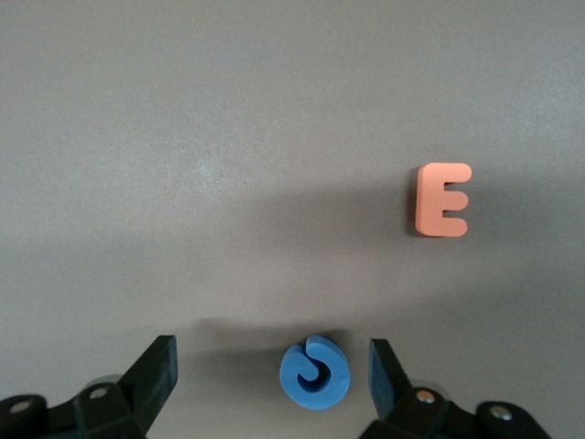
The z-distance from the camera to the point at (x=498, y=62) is 0.15m.
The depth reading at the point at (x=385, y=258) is 0.16m.
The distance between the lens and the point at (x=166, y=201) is 0.17m.
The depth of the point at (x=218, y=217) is 0.17m.
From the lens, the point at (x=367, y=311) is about 0.17m away.
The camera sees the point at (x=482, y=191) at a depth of 0.16m.
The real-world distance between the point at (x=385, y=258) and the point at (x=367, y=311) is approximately 0.03m.
